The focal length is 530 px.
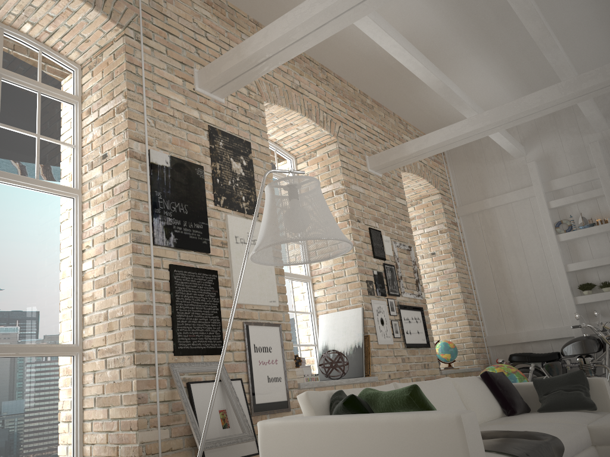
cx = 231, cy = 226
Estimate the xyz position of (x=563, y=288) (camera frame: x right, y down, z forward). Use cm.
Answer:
(497, 94, 795)

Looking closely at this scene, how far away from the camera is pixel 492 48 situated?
272 inches

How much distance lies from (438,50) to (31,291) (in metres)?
5.77

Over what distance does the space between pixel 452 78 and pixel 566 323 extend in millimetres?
4070

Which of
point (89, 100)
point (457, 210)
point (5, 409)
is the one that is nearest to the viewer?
point (5, 409)

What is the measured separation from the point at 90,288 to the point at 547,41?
534cm

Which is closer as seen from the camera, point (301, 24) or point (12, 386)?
point (12, 386)

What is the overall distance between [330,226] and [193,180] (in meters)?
2.41

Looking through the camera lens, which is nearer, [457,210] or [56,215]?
[56,215]

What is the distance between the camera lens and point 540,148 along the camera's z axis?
862 centimetres

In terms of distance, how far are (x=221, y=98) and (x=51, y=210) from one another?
192 cm

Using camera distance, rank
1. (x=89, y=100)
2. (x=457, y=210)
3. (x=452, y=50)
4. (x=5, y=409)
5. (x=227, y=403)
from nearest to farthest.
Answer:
(x=5, y=409), (x=227, y=403), (x=89, y=100), (x=452, y=50), (x=457, y=210)

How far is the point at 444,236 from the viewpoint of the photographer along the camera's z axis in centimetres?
874

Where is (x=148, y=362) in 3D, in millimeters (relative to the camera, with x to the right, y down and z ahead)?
(-574, 939, 3640)

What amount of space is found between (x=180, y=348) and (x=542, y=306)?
268 inches

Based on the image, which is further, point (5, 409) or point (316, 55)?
point (316, 55)

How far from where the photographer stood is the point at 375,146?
7.50 meters

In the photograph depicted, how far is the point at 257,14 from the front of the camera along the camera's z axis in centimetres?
588

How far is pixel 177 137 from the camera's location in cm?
447

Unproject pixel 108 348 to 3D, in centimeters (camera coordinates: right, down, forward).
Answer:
(-88, 88, 380)

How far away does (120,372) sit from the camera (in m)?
3.67

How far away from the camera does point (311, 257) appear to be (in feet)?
8.22

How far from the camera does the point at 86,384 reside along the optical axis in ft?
12.9
